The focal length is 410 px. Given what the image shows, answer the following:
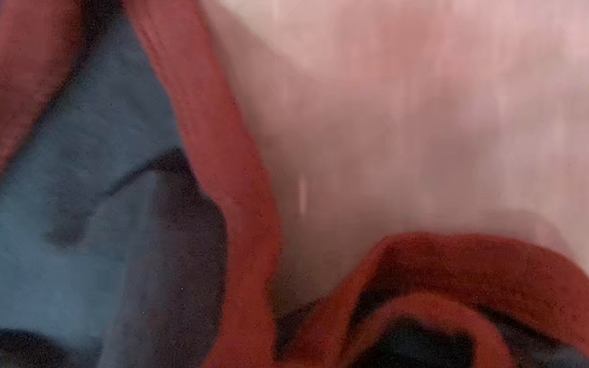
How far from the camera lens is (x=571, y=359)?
8.2 centimetres

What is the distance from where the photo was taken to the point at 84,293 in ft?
0.355

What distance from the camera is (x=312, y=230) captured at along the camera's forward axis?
106mm

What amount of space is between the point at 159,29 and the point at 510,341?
0.106 metres

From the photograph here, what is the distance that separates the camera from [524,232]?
98mm

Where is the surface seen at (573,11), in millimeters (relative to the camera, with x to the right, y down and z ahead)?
(73, -42, 93)

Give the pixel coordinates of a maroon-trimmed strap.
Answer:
[440, 277]

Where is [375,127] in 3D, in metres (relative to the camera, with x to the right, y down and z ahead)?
(0.021, -0.014, 0.102)

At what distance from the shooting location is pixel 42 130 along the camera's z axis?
107 millimetres

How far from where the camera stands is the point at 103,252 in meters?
0.106

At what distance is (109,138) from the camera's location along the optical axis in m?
0.106

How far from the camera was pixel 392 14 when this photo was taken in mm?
100

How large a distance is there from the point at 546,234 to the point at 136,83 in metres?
0.108

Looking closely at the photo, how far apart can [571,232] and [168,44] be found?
11.1 centimetres
